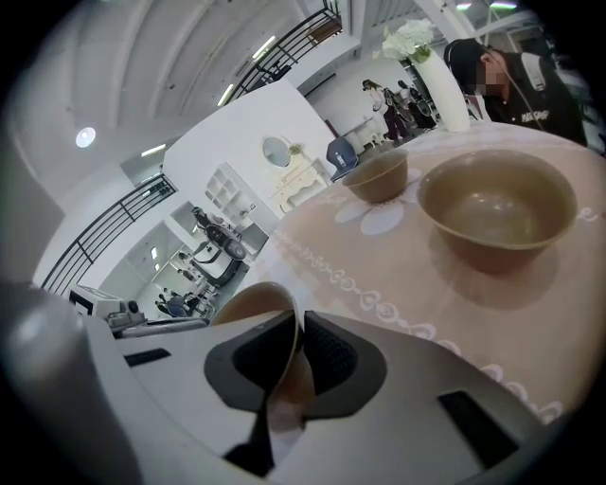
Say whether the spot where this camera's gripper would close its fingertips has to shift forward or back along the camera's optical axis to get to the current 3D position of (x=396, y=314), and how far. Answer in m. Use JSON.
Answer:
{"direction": "back", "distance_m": 0.019}

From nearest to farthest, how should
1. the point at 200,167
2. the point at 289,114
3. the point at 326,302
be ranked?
the point at 326,302, the point at 289,114, the point at 200,167

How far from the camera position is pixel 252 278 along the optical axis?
1.009 feet

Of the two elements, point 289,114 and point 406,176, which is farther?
point 289,114

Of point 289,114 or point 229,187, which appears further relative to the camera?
point 229,187

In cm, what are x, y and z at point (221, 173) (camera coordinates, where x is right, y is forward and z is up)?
(-162.1, 253.6, 136.3)

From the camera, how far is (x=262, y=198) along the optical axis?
2.881 m

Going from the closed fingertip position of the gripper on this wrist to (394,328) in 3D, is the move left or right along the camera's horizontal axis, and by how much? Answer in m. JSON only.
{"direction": "right", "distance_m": 0.074}

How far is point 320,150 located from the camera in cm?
201.2

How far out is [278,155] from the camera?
222.4 cm

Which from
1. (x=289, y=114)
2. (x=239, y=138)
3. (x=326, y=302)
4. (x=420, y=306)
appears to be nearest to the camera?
(x=420, y=306)

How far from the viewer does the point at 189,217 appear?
3.580m

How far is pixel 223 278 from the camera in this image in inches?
120.14

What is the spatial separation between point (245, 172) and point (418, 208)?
301.8 cm

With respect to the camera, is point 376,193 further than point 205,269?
No

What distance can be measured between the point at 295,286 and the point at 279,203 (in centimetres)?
232.8

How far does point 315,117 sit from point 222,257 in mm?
3373

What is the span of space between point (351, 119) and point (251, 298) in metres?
4.701

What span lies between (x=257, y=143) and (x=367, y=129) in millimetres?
3106

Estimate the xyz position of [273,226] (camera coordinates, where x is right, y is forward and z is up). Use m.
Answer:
(-0.583, 2.977, 0.293)

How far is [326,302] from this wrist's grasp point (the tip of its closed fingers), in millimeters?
48

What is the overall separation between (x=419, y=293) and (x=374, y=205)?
0.160m

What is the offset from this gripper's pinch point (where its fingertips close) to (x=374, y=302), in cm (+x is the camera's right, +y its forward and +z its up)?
(6.9, 0.0, 0.1)

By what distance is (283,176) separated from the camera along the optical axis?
7.663 feet

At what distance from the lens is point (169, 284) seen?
3.035 metres

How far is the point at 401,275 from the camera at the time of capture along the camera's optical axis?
10.7 centimetres

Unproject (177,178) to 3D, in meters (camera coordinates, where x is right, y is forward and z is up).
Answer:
(-3.349, 2.986, 1.692)
